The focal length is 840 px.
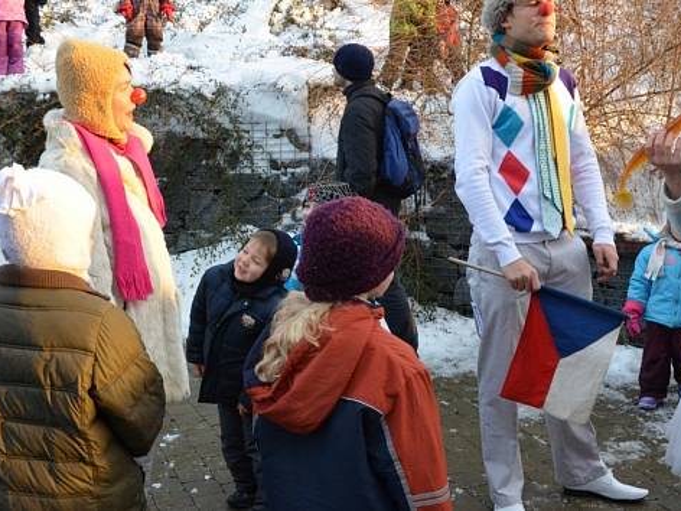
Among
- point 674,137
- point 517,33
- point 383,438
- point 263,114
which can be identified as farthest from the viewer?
point 263,114

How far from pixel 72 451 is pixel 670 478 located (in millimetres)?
2993

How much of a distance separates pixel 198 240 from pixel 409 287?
2.61 metres

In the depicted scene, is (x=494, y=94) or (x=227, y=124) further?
(x=227, y=124)

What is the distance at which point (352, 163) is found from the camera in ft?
15.9

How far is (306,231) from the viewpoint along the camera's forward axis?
7.72ft

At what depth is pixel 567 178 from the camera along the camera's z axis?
3.64 meters

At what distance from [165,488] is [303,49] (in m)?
6.81

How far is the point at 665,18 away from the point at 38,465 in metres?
6.43

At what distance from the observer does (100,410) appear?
2.54 m

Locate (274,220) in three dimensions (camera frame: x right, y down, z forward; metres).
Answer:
(-0.67, -0.36, 8.63)

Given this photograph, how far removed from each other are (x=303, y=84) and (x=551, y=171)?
17.6 ft

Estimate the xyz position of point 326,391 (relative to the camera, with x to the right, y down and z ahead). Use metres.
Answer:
(-0.04, 0.36, 2.21)

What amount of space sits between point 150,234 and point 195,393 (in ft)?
7.39

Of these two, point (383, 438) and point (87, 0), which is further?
point (87, 0)

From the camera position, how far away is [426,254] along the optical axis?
7.48 m

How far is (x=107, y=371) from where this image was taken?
98.4 inches

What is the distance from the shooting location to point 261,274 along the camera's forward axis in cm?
361

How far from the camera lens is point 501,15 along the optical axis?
141 inches

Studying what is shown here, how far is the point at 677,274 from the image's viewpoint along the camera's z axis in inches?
213

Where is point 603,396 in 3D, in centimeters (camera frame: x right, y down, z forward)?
(176, 94, 556)

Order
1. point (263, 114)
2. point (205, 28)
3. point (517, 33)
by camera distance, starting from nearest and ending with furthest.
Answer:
point (517, 33) → point (263, 114) → point (205, 28)

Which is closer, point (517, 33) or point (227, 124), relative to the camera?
point (517, 33)
